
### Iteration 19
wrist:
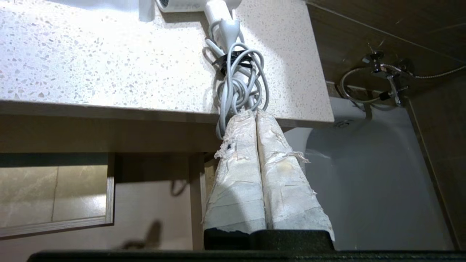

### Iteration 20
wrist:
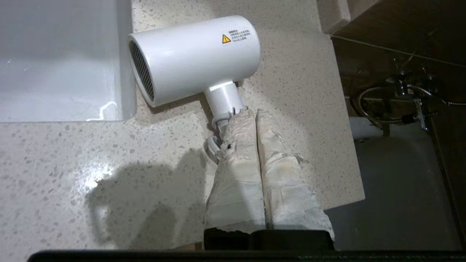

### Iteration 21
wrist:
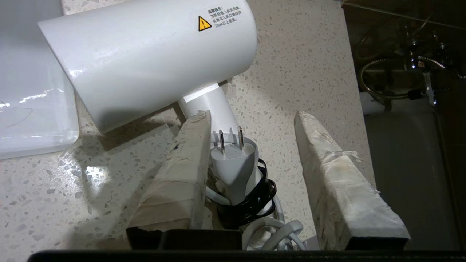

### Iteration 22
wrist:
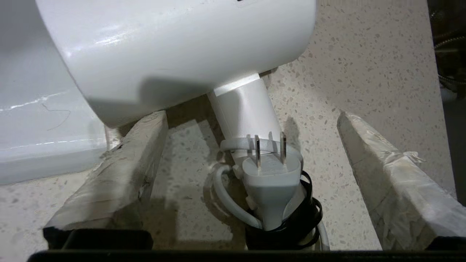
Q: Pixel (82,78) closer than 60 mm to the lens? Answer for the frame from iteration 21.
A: no
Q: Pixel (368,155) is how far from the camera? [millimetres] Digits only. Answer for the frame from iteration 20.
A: 909
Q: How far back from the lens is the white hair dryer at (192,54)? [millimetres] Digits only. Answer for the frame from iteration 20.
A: 207
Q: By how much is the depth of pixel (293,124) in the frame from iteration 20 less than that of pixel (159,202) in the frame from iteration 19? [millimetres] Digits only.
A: 467
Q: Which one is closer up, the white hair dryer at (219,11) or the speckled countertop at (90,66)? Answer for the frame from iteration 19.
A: speckled countertop
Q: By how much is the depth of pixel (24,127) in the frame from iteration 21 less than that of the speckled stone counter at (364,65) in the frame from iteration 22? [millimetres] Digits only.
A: 65
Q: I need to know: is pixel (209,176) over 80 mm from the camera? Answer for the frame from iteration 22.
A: yes
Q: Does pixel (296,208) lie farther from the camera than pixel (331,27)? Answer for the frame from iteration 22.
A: no
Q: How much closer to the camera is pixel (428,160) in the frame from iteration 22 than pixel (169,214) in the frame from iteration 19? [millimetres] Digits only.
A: 560
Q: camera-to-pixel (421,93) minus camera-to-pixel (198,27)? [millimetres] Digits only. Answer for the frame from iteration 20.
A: 426
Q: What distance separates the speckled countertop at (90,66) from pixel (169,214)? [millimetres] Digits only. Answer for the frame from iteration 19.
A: 637
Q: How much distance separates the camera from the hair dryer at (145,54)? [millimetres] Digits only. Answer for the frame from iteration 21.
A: 128
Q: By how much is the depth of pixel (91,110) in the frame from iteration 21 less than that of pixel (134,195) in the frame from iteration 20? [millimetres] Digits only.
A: 102
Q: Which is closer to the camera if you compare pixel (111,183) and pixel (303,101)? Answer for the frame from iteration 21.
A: pixel (111,183)
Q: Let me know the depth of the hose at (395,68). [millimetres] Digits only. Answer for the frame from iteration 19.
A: 721
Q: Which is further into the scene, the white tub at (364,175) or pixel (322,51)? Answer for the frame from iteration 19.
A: white tub at (364,175)
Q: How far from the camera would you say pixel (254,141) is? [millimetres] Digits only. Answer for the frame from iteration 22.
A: 122
